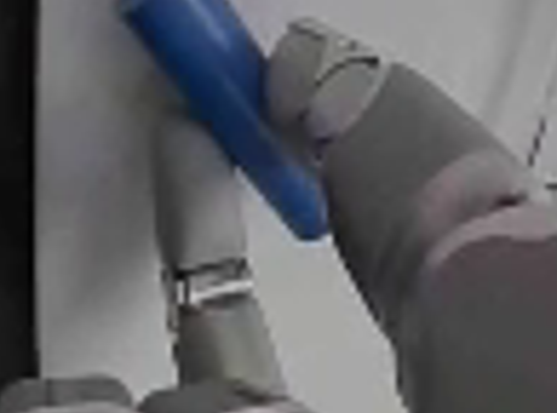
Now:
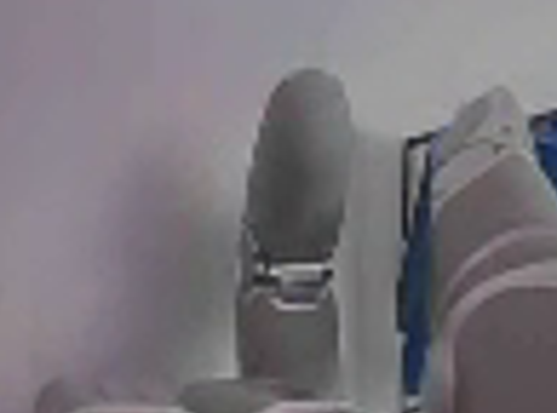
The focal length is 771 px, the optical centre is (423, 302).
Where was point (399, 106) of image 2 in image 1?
out of view
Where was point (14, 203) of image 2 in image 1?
out of view
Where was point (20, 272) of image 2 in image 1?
out of view
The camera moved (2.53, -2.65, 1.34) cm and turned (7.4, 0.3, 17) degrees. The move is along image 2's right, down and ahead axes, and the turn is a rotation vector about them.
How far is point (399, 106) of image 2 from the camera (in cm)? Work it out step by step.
Same point in image 1: out of view, so can't triangulate
Estimated depth ~ 16.6 cm
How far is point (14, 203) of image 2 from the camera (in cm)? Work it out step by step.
Same point in image 1: out of view, so can't triangulate
Estimated depth ~ 11.0 cm
